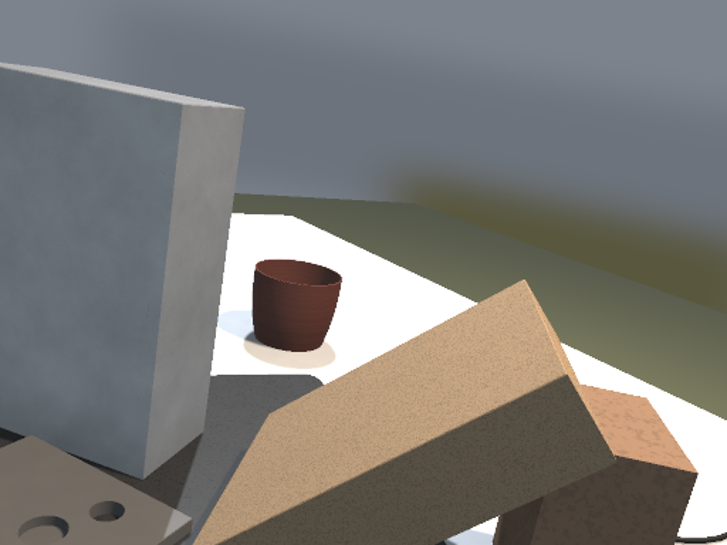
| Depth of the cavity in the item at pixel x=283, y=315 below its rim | 7.3 cm |
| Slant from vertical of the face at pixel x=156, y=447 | 0 deg |
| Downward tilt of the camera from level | 15 deg |
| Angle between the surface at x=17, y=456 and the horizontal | 0 deg |
